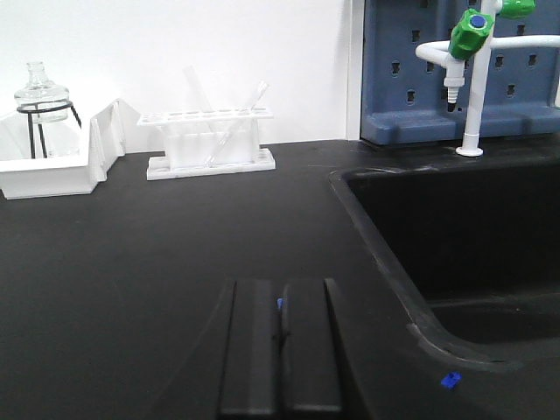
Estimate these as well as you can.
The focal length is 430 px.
Query: i need the depth for the sink located at x=472, y=236
Roughly is fine.
Result: 30 inches
Query: Tell which is farther away: the spot at x=437, y=341 or the spot at x=23, y=195.
Result: the spot at x=23, y=195
Query: what depth is the spot at x=418, y=157 at
Roughly is fine.
Result: 30 inches
Query: Distance, the spot at x=437, y=341 to the spot at x=508, y=100? Roughly is fine.
Result: 27 inches
Query: Relative to the spot at x=204, y=381, how far back does the spot at x=383, y=80 sit? Roughly is fine.
Result: 30 inches
